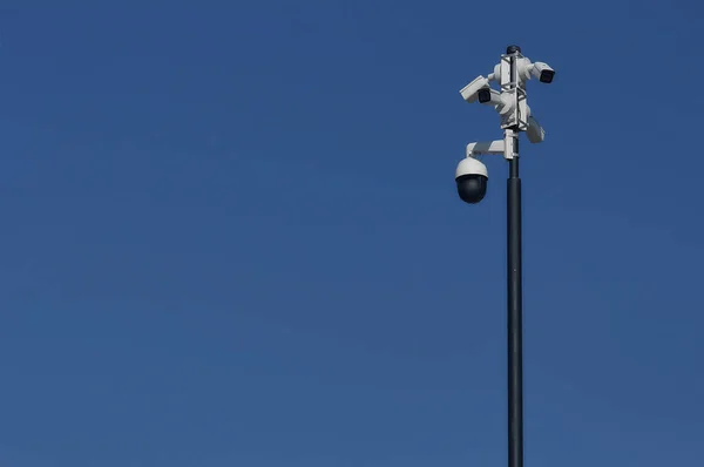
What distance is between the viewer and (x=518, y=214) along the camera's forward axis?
1856 cm

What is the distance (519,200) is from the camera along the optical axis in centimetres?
1862

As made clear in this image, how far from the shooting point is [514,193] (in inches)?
735

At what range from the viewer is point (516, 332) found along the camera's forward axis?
18.1 m

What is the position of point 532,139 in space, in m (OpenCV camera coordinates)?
(2.06, -1.08, 19.80)

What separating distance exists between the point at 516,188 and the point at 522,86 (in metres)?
1.39

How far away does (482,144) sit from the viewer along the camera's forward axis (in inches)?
763

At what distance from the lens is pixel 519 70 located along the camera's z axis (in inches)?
768

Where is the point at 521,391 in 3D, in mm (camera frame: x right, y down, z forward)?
(1762, 1640, 18000)

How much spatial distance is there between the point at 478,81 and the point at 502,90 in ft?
0.98

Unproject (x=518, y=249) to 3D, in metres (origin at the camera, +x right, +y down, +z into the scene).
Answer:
(1.77, 0.17, 18.45)

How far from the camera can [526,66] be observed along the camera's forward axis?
1952 centimetres

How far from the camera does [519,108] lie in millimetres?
19266

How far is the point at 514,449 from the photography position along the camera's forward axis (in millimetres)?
17812

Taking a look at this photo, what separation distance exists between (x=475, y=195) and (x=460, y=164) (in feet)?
1.27
